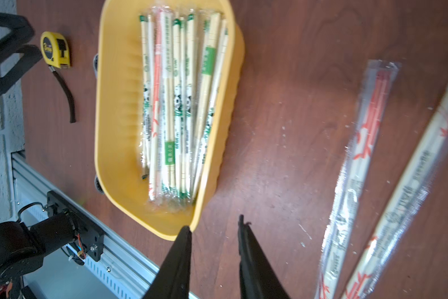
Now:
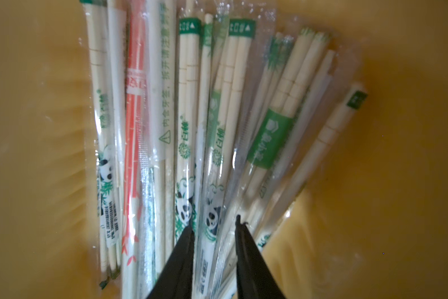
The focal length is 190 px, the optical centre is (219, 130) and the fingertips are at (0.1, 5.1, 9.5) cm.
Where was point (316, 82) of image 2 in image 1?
[221, 32]
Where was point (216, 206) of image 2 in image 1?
[188, 95]
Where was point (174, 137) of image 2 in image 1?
[172, 68]
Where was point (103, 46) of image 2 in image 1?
[147, 36]
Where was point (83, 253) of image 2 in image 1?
[133, 159]
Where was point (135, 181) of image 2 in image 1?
[158, 92]
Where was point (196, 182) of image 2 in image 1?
[181, 87]
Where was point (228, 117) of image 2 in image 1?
[190, 52]
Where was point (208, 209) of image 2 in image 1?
[186, 99]
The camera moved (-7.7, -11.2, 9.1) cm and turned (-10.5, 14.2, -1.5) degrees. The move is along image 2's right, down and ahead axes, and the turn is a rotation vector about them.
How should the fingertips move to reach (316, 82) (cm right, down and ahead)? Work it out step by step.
In image 1: (221, 32)
Lens distortion: small
Corrected for the turn = (221, 32) rotated by (10.5, -14.2, 1.5) degrees = (174, -22)
Shift in x = 174 - 316 = -142 px
Pixels from centre = 174 - 219 = -45 px
Depth = (focal length × move right - pixels from centre × move ahead) / shift = (190 × (-7.7) - (-45) × 9.1) / (-142) = (-1463 - (-409.5)) / (-142) = -1053.5 / (-142) = 7.4 cm
Right of the camera ≈ 3.8 cm
Down from the camera ≈ -1.7 cm
From the fingertips = (right, down, depth) - fingertips = (3.8, -1.7, 7.4) - (0.1, 5.1, 9.5) = (3.7, -6.8, -2.1) cm
Between the fingers? no
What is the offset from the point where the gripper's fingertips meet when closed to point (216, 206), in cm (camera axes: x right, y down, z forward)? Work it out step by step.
In image 1: (188, 95)
Lens distortion: small, but non-square pixels can throw off triangulation
Estimated depth ≈ 9.8 cm
Right of the camera ≈ -0.2 cm
Down from the camera ≈ 3.6 cm
From the fingertips = (right, down, depth) - fingertips = (-0.2, 3.6, 9.8) - (0.1, 5.1, 9.5) = (-0.3, -1.5, 0.3) cm
Between the fingers? maybe
